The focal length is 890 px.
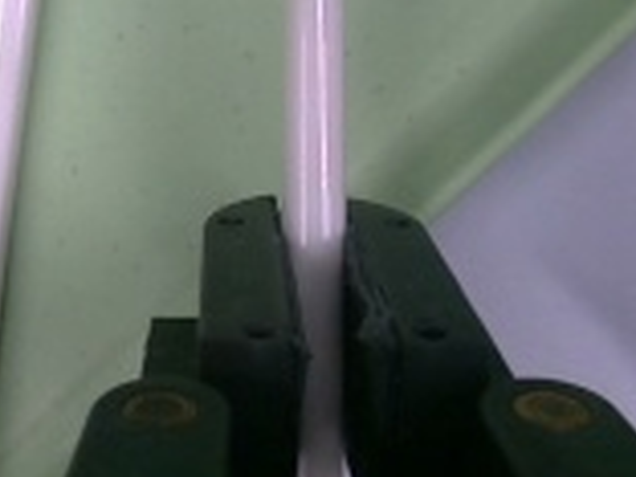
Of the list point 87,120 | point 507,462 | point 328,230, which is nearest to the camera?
point 507,462

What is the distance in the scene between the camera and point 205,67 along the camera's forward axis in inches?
4.66

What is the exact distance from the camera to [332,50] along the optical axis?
9.3 centimetres

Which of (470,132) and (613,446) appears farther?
(470,132)

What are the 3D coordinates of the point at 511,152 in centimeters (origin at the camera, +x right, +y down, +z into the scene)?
(2.8, -1.3, 13.2)

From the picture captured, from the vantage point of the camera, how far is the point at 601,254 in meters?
0.14

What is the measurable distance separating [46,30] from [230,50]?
0.96 inches

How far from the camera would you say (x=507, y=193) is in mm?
134

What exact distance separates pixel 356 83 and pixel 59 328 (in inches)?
2.12

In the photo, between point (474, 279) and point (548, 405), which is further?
point (474, 279)

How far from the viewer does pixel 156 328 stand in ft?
0.29

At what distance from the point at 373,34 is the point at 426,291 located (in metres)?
0.05

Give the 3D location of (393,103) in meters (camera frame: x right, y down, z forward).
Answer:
(0.010, -0.019, 0.124)

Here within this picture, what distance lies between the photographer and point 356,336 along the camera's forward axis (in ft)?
0.27

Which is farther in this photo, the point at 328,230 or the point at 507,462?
the point at 328,230

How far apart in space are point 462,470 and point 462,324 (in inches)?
0.49

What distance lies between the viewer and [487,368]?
0.251 ft

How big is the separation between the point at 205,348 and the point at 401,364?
16 millimetres

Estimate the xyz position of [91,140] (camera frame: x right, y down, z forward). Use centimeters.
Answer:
(-3.1, -1.3, 11.8)

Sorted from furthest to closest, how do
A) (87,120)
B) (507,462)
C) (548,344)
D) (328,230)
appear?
(548,344), (87,120), (328,230), (507,462)

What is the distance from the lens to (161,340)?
8.7 cm

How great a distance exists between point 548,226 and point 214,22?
0.06m

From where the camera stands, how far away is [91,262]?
4.79 inches
